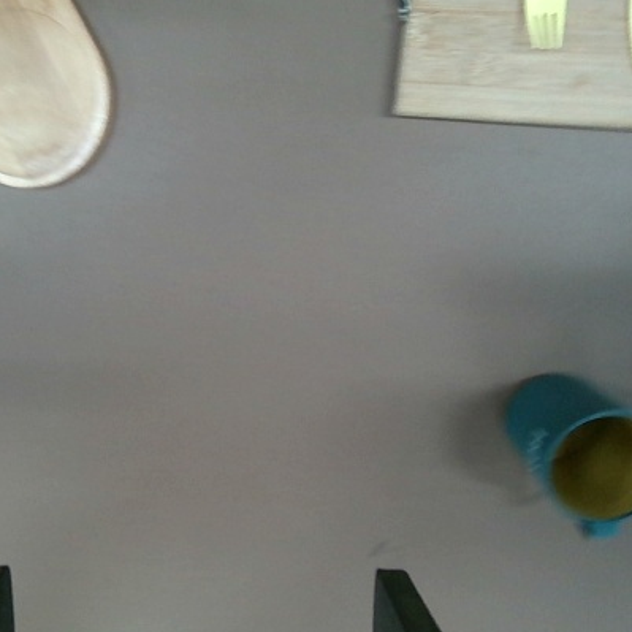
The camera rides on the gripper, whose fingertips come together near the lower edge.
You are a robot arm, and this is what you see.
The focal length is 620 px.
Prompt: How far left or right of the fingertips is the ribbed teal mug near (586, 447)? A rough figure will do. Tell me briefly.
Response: Roughly 29 cm right.

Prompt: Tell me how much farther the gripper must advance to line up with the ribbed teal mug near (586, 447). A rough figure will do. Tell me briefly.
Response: I'd say 31 cm.

